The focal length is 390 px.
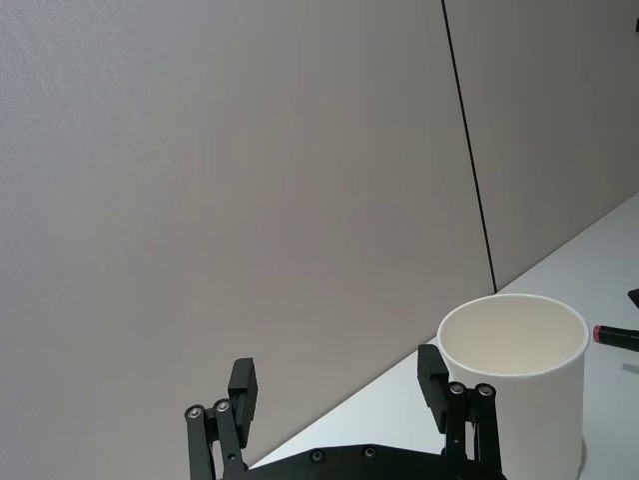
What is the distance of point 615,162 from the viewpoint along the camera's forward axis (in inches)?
24.05

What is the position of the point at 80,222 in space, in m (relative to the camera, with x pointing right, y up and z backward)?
(-0.167, 0.008, -0.270)

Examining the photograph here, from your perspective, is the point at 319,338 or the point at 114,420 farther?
the point at 319,338

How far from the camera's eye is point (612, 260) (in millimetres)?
497

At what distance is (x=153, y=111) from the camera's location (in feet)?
0.933

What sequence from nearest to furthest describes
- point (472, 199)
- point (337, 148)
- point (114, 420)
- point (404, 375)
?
point (114, 420), point (337, 148), point (404, 375), point (472, 199)

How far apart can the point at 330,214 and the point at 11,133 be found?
24.2cm

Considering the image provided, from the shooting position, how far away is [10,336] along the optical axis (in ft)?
0.844

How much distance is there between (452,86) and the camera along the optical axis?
42.4cm

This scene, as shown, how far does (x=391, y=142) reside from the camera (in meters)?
0.393

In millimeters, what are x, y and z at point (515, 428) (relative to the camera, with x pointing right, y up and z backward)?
(113, -113, -226)

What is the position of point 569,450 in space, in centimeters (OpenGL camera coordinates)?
(15.1, -13.1, -23.7)

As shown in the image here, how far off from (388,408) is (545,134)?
40.0cm

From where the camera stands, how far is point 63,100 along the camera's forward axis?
257mm

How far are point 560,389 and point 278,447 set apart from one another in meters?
0.260

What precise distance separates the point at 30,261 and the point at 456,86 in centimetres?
42.0

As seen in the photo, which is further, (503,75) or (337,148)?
(503,75)

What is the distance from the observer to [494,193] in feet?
1.563

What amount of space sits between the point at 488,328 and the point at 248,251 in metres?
0.196

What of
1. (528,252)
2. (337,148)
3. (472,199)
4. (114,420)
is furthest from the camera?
(528,252)

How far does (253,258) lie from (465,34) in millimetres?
332

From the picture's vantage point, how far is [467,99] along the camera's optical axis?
1.434 feet

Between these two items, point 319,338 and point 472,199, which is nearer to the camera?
point 319,338
